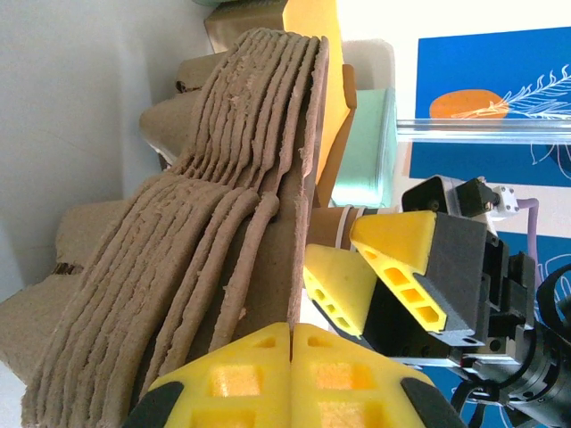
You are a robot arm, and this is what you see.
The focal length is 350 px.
The distance between the lens and the spot at pixel <166, 91> is 8.2 in.
The distance between the lens and the spot at pixel <153, 172> is 8.1 in.
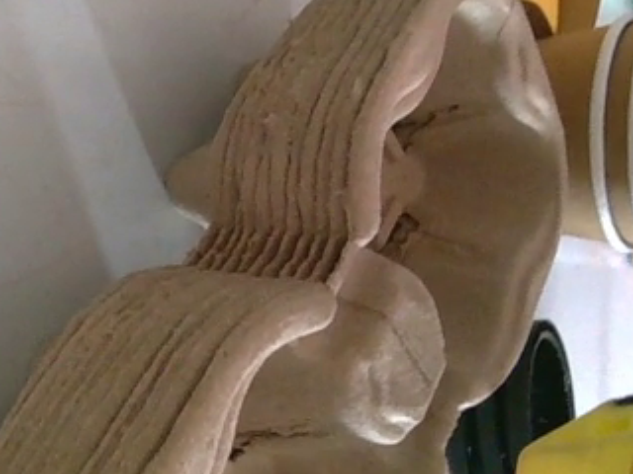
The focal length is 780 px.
The distance between the lens and the spot at pixel <475, 133> is 9.2 in.
The distance between the lens and the spot at pixel <270, 376> is 6.9 in.
